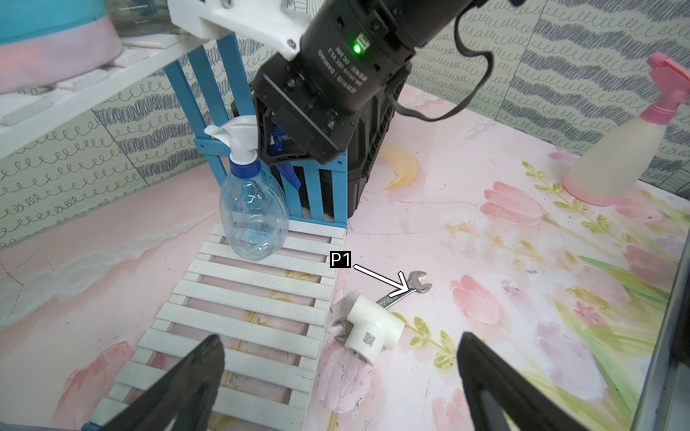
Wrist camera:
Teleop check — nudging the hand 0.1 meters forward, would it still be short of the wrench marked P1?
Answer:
Yep.
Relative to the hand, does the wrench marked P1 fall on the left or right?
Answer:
Right.
